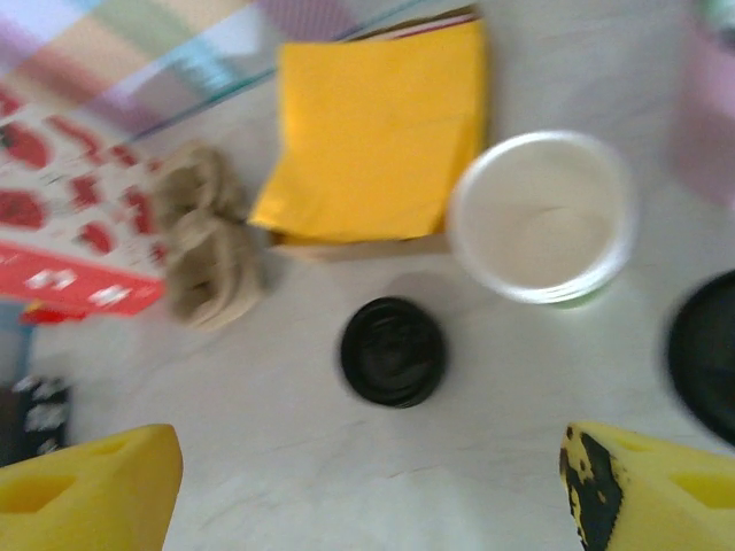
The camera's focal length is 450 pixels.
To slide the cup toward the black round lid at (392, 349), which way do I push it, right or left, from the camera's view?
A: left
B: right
A
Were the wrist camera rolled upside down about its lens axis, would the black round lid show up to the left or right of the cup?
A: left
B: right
B
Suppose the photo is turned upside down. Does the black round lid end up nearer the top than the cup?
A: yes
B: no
A
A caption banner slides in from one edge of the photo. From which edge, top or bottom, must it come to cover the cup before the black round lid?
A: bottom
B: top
B
